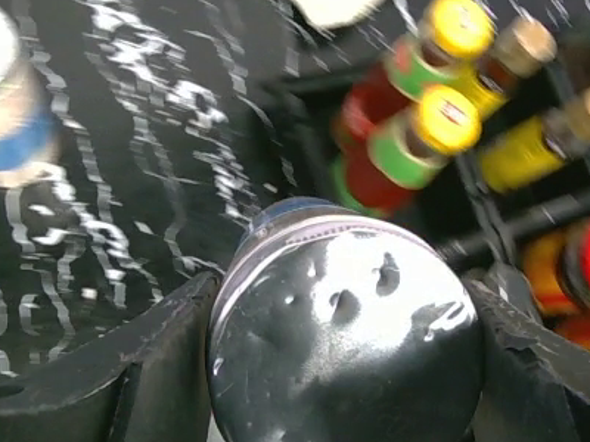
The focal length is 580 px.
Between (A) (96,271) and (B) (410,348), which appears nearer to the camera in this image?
(B) (410,348)

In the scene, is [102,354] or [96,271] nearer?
[102,354]

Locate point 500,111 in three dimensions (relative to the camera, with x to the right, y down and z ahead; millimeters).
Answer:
(196, -105, 530)

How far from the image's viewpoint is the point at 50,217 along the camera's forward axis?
0.425 meters

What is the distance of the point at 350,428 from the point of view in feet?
0.373

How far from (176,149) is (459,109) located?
0.784 feet

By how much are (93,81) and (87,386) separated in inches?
16.46

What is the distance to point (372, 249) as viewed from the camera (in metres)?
0.114

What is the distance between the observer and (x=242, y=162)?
0.469 metres

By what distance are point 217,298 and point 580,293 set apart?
12.75 inches

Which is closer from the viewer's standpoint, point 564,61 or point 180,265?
point 180,265

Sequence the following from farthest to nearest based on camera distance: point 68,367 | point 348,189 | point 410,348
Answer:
point 348,189, point 410,348, point 68,367

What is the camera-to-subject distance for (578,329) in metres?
0.407

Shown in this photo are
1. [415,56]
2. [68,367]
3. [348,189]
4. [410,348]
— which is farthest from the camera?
[348,189]

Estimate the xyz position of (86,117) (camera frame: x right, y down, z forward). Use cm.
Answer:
(-15.5, -7.8, 44.8)

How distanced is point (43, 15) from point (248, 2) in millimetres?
162

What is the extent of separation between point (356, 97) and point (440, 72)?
84 mm

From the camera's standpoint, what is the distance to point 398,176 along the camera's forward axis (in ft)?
1.122

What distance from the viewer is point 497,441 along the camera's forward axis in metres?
0.111

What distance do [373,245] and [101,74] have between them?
398 millimetres

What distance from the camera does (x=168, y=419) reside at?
0.333ft

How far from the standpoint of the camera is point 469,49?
1.045 ft

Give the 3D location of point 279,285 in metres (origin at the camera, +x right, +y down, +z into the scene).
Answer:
(-0.003, 0.013, 0.114)
